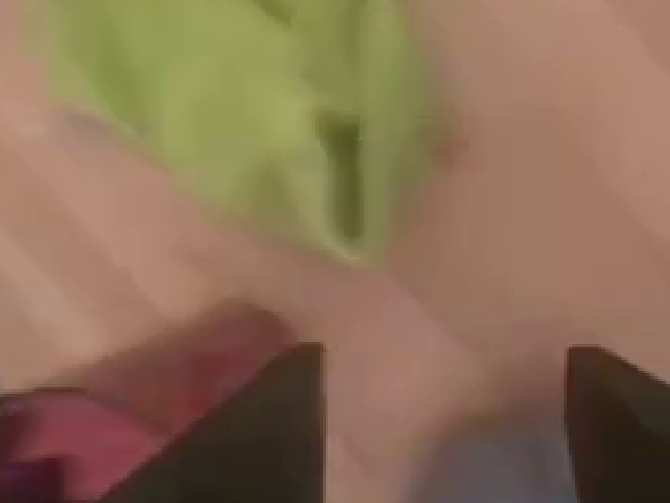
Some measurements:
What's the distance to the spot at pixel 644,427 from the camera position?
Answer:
80 millimetres
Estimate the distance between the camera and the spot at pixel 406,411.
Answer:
388 millimetres
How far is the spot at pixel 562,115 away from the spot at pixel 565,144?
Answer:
12 millimetres
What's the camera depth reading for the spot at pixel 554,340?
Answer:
369 millimetres
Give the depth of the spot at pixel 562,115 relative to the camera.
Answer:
350 millimetres
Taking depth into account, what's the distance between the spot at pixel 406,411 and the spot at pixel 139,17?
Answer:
205 millimetres
